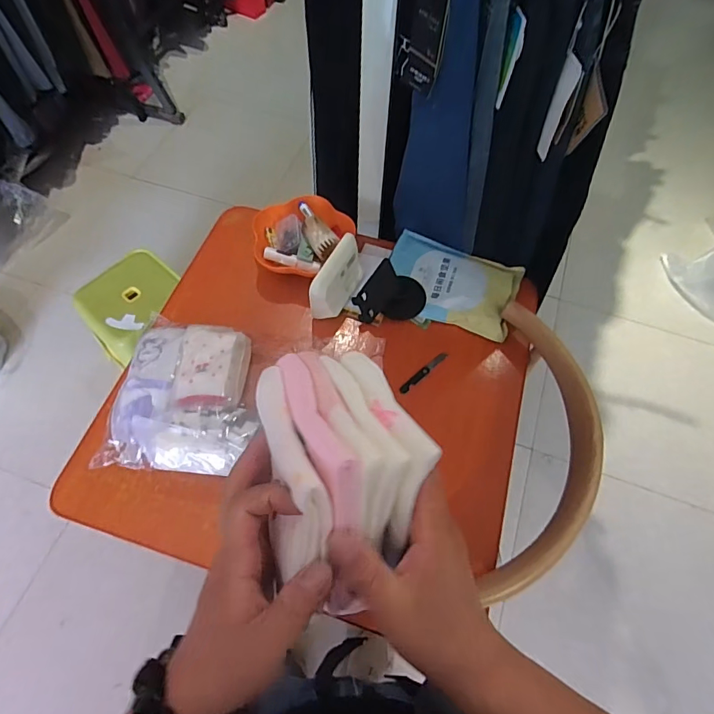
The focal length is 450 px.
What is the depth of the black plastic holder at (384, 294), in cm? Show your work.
Edge pixels: (406, 276), (367, 323)
Actual size across the view ≈ 10.7 cm
Apparent size = √((406 − 367)² + (323 − 276)²) = 61 px
Depth = focal length × actual size ÷ apparent size = 450 × 10.7 ÷ 61 = 78.9 cm
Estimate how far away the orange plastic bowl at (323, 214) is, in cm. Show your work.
Edge pixels: (253, 231), (356, 231)
Actual size across the view ≈ 19.8 cm
Apparent size = 356 − 253 = 103 px
Depth = focal length × actual size ÷ apparent size = 450 × 19.8 ÷ 103 = 86.5 cm
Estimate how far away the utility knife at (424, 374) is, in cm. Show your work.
Edge pixels: (400, 392), (446, 353)
Actual size across the view ≈ 10.6 cm
Apparent size = √((446 − 400)² + (392 − 353)²) = 60 px
Depth = focal length × actual size ÷ apparent size = 450 × 10.6 ÷ 60 = 79.5 cm
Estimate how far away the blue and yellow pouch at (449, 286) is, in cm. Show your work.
Edge pixels: (389, 257), (514, 298)
Actual size across the view ≈ 25.0 cm
Apparent size = √((514 − 389)² + (298 − 257)²) = 132 px
Depth = focal length × actual size ÷ apparent size = 450 × 25.0 ÷ 132 = 85.2 cm
